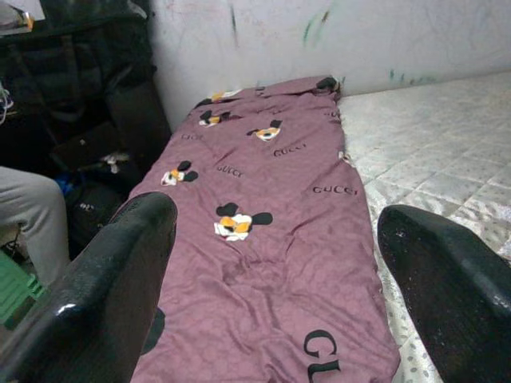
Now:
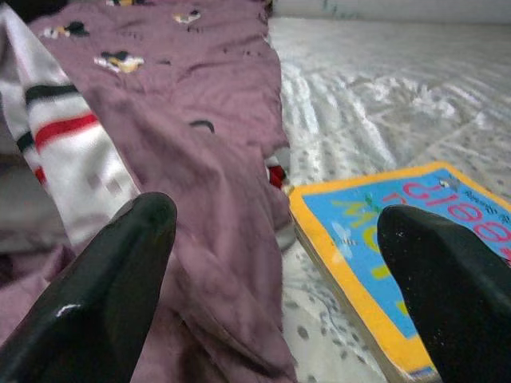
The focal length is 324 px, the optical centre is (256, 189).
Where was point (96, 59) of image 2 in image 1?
[214, 222]
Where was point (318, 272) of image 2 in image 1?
out of view
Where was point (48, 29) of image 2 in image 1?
[167, 173]
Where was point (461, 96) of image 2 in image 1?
out of view
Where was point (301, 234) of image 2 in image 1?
out of view
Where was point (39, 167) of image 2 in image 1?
out of view
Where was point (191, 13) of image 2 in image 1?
[271, 124]
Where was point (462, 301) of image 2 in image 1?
on the gripper
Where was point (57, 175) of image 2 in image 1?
out of view
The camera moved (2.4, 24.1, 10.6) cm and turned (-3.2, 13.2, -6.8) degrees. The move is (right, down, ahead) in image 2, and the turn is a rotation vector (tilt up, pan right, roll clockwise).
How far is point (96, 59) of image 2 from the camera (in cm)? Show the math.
In image 1: (214, 222)
Lens distortion: small
Without the rotation = (214, 222) rotated by (3.2, -13.2, 6.8) degrees = (132, 195)
Shift in y = 195 - 59 = 136 px
Pixels from centre = 195 - 189 = 6 px
Depth = (focal length * move down - pixels from centre * move ahead) / shift = (324 * 24.1 - 6 * 10.6) / 136 = (7808.4 - 63.6) / 136 = 7744.8 / 136 = 56.9 cm
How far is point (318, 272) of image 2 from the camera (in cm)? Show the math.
In image 1: out of view, so can't triangulate
Estimated depth: about 22.1 cm
